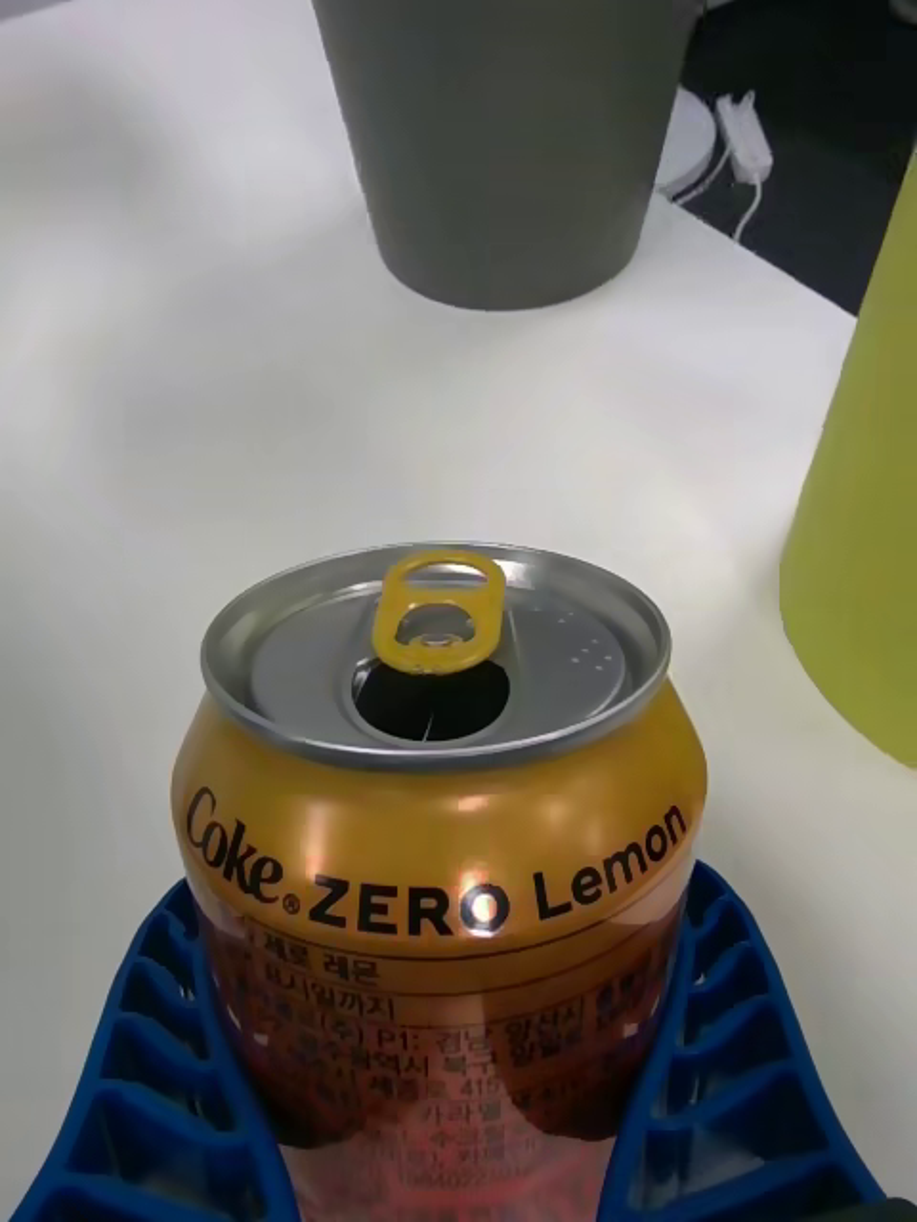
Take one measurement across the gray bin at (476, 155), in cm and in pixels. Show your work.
Actual size ~ 16.0 cm
Opposite edges: (354, 154), (660, 154)
Size in pixels = 660 - 354 = 306 px
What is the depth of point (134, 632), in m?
0.319
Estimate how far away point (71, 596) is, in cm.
33.1
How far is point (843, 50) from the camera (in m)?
2.106
